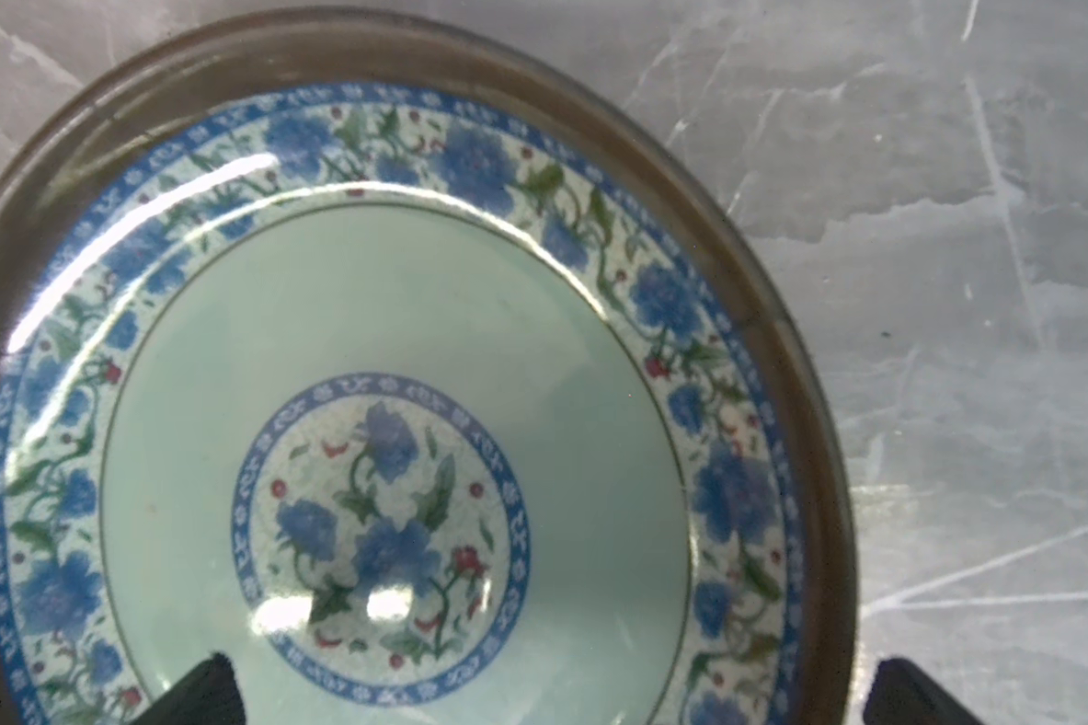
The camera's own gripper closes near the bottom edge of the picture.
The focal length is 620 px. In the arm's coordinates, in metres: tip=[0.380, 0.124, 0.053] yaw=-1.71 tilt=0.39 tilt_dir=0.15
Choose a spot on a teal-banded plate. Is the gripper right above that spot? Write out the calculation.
Teal-banded plate: pixel (366, 403)
Where the gripper would land: (561, 661)
Offset right in the image ≈ -0.034 m
Offset up in the image ≈ 0.039 m
Image right, in the arm's axes = (cos(yaw), sin(yaw)) = (cos(-1.71), sin(-1.71)) = (-0.139, -0.990)
Image up, in the arm's axes = (-sin(yaw), cos(yaw)) = (0.990, -0.139)
Move = offset right × image right + offset up × image up = -0.034 × (-0.139, -0.990) + 0.039 × (0.990, -0.139) = (0.043, 0.028) m
New position = tip + move = (0.380, 0.124) + (0.043, 0.028) = (0.423, 0.152) m
Distance to move = √(0.043² + 0.028²) = 0.051 m
Lined up (within 0.02 m)? 0.051 ≥ 0.02, so no
